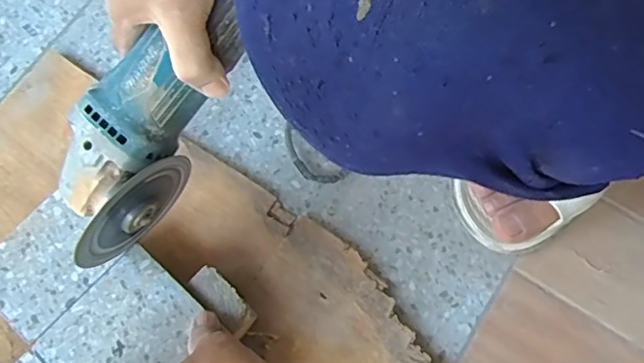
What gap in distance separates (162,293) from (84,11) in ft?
1.07

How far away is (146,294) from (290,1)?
34.4 cm

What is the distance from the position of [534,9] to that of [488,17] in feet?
0.04

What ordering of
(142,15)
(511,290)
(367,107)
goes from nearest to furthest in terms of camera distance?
(367,107)
(142,15)
(511,290)

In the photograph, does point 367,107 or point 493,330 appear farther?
point 493,330

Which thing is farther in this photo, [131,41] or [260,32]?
[131,41]

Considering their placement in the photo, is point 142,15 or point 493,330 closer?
point 142,15

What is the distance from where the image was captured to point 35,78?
54.8cm

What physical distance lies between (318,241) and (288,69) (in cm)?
33.6

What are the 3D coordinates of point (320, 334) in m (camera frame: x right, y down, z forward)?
(-0.001, 0.128, 0.465)

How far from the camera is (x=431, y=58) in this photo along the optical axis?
0.13m

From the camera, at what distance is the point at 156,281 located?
441 mm

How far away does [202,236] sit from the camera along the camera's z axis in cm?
49.4

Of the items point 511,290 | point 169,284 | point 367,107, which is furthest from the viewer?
point 511,290

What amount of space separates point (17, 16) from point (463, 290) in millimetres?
526

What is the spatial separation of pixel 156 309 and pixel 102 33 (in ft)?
1.00

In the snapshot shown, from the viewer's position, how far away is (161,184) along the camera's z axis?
41.3 cm

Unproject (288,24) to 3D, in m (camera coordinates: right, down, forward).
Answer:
(-0.009, -0.043, 0.152)

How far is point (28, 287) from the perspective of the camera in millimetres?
439

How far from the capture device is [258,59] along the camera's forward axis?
0.560ft

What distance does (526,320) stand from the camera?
0.48 meters

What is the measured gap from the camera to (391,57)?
136 mm

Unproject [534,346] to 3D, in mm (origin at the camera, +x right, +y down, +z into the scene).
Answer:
(180, 139, 470)
